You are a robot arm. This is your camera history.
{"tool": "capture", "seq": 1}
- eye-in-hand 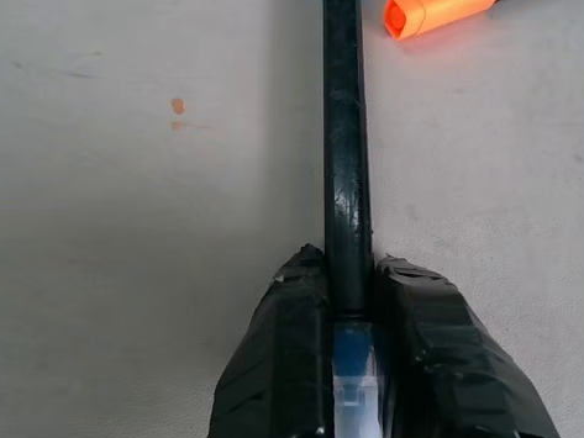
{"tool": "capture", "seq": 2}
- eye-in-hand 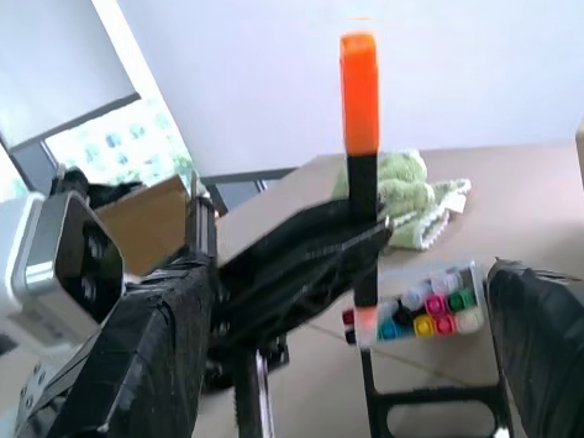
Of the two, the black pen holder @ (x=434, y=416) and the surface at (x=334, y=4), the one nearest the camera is the black pen holder @ (x=434, y=416).
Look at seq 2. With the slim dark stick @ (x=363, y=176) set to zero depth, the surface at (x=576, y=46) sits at 0.498 m.
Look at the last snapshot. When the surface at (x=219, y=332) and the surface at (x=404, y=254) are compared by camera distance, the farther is the surface at (x=404, y=254).
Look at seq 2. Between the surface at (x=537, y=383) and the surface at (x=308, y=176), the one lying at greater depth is the surface at (x=308, y=176).
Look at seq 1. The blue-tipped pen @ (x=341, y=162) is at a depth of 0.099 m.
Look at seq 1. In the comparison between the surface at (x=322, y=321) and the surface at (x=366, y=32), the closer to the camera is the surface at (x=322, y=321).
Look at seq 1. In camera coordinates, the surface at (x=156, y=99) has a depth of 0.109 m.
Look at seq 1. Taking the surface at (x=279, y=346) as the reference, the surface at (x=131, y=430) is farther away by 0.021 m.
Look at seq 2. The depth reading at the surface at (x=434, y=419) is 0.287 m.
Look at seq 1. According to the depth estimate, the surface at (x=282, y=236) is 0.100 m from the camera.
